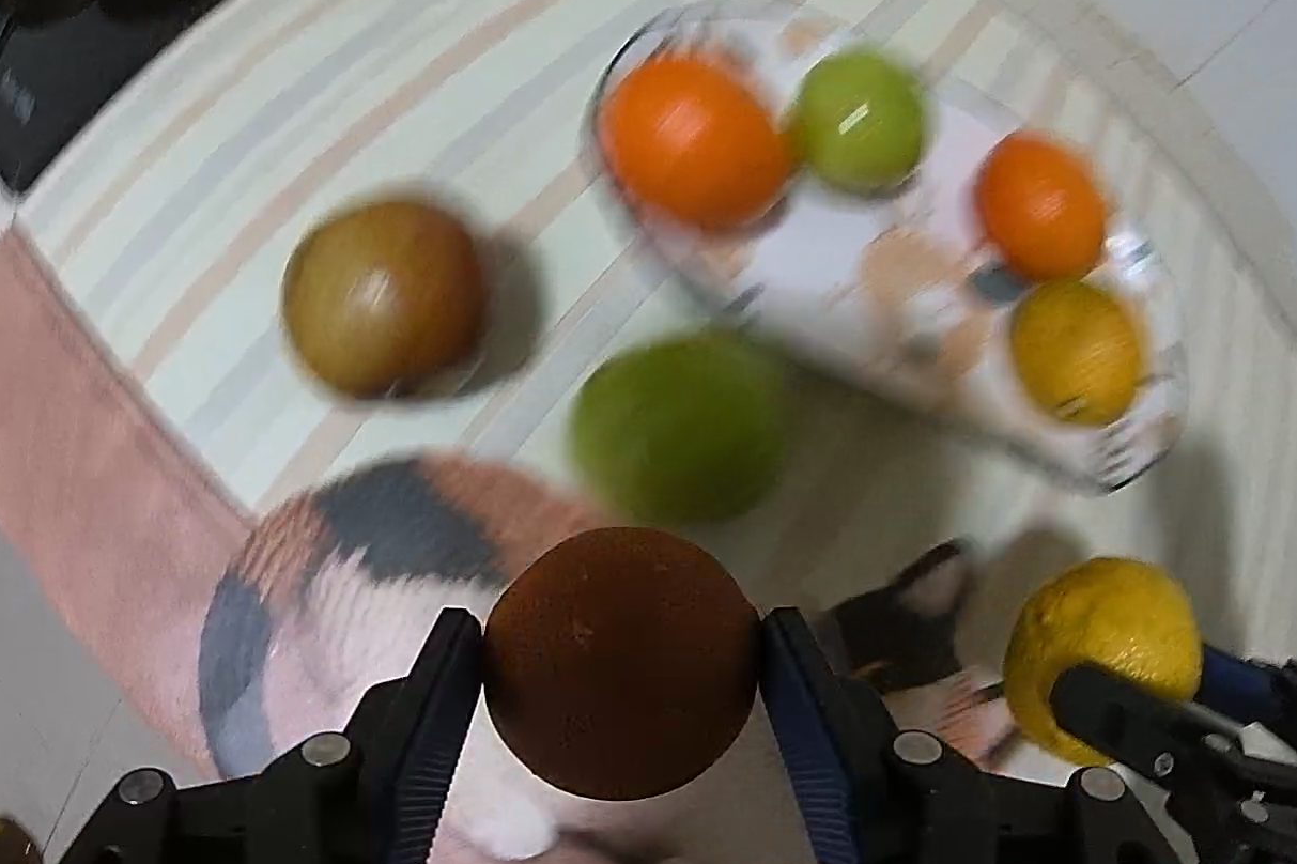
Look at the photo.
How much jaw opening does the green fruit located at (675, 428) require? Something like 6.2 cm.
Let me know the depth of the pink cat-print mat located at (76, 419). 19.1 cm from the camera.
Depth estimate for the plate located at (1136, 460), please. Close to 20.7 cm.
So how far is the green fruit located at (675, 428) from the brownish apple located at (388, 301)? They're about 7.9 cm apart.
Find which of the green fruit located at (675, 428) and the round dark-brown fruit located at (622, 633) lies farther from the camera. Looks like the green fruit.
